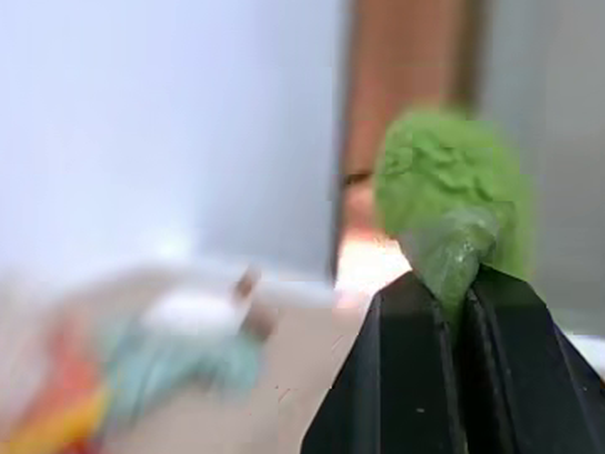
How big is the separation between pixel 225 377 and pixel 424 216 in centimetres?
51.0

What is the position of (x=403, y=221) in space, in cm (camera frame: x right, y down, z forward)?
(1.3, -0.1, 8.7)

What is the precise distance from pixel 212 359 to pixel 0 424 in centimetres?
22.8

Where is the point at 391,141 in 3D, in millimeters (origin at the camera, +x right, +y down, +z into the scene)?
(13, -12, 96)

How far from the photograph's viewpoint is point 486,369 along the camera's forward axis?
6.7 cm

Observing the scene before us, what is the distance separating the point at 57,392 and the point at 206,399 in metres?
0.188

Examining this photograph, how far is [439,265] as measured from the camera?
0.085 m

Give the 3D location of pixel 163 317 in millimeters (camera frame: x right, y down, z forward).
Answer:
(-121, 81, 603)

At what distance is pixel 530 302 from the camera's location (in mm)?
79

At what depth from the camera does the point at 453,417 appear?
0.061 metres

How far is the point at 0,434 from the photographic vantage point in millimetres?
375

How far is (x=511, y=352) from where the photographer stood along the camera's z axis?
2.67 inches

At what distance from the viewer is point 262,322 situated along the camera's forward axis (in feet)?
2.151

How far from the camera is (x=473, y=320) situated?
77 millimetres

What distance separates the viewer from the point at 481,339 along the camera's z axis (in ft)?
0.237

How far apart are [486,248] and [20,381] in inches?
13.85

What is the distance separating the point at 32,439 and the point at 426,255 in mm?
354
